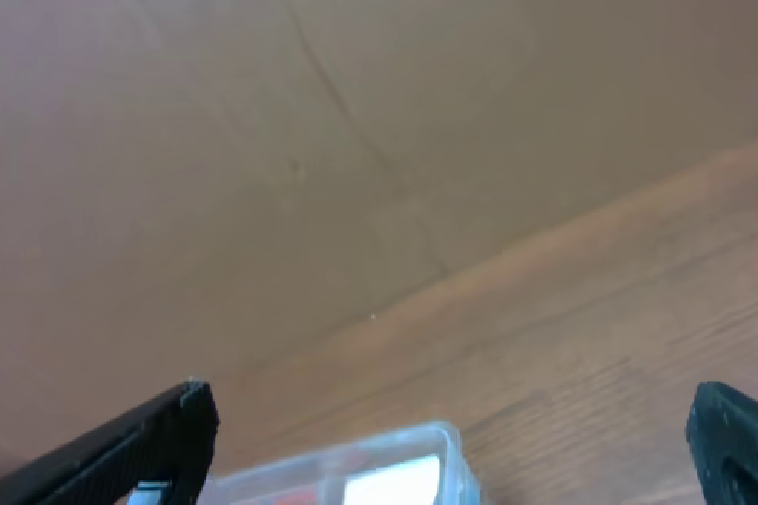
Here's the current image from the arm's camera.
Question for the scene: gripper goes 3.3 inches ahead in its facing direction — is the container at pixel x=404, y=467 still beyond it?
yes
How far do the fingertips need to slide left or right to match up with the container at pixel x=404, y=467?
3.2 centimeters left
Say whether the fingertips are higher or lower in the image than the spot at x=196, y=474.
higher
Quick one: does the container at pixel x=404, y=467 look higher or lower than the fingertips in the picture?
lower
